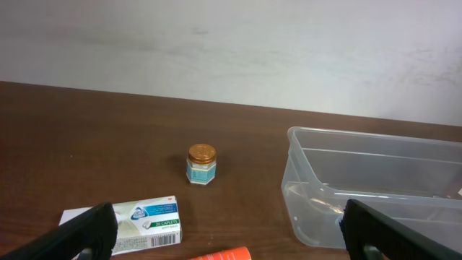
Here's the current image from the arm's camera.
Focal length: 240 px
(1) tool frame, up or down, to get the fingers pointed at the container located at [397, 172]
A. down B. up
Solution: A
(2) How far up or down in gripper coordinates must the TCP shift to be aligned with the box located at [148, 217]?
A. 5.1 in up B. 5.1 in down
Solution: B
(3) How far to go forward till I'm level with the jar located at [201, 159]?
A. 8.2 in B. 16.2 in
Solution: A
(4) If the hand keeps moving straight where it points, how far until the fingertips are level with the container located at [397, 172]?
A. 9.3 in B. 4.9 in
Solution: A
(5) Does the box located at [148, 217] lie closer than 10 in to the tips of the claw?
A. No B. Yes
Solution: B
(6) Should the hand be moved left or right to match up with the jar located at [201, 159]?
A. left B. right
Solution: A
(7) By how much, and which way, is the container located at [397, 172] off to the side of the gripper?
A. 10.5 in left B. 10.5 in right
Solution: B
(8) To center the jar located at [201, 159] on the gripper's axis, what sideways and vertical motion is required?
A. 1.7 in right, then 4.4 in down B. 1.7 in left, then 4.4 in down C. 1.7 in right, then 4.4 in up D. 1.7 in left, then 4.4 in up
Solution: B
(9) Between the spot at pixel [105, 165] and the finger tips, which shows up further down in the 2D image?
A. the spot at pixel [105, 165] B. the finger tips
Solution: B
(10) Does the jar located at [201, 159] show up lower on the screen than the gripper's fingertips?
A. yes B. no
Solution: B
